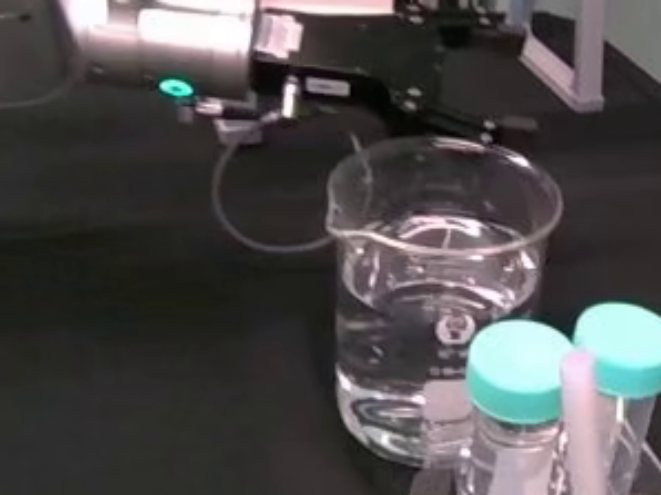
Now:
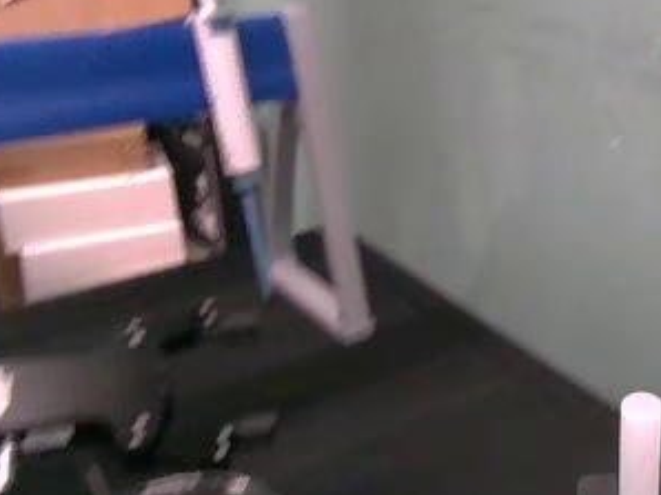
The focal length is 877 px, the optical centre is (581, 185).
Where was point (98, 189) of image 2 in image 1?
out of view
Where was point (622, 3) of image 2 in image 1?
out of view
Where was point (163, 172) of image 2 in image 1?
out of view
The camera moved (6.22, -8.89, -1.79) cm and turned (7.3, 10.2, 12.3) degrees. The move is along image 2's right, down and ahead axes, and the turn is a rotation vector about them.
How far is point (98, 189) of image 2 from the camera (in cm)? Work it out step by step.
Same point in image 1: out of view, so can't triangulate
Depth ≈ 170.6 cm
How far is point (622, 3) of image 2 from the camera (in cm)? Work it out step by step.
Same point in image 1: out of view, so can't triangulate
Depth ≈ 96.9 cm
